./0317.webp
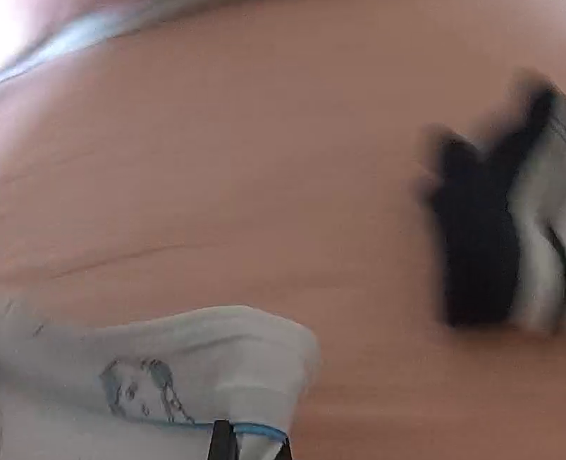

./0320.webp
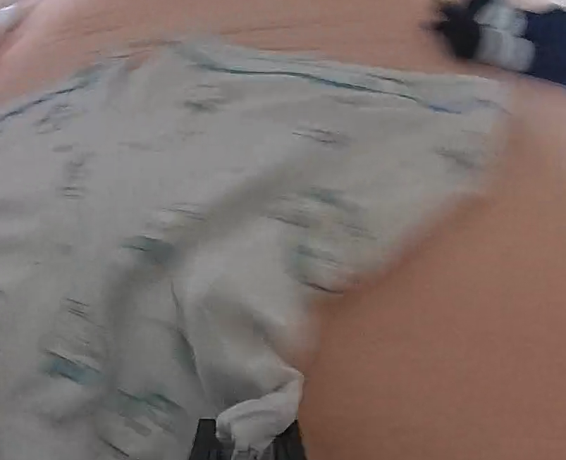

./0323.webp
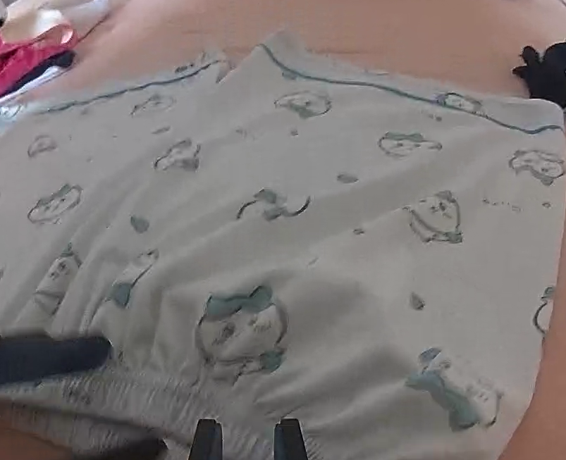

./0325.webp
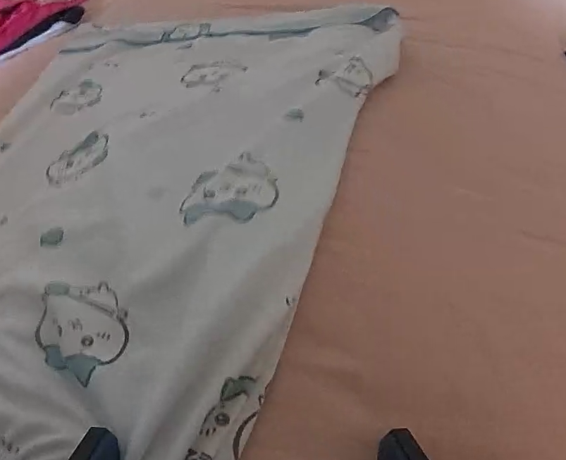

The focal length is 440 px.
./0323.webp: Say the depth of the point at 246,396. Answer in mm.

154 millimetres.

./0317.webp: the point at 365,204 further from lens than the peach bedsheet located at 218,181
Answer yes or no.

No.

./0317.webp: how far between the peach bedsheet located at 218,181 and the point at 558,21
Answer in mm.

309 millimetres.

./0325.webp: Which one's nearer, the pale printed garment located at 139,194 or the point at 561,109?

The pale printed garment located at 139,194.

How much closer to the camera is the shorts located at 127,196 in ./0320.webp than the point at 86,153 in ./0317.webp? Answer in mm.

121 millimetres.

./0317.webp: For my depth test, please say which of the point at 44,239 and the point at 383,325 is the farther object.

The point at 44,239.

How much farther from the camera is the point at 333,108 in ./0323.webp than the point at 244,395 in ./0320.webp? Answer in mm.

186 millimetres.

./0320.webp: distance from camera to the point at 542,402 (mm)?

120 millimetres.

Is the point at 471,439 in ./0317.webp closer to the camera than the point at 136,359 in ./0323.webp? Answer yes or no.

Yes.

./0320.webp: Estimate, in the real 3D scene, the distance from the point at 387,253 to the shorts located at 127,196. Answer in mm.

115 millimetres.

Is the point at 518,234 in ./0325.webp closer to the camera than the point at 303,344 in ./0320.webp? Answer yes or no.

No.

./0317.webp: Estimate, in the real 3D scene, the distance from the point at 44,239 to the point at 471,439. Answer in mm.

259 millimetres.

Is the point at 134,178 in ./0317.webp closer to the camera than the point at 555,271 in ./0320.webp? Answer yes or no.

No.

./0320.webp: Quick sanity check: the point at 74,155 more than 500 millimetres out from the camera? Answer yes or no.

No.

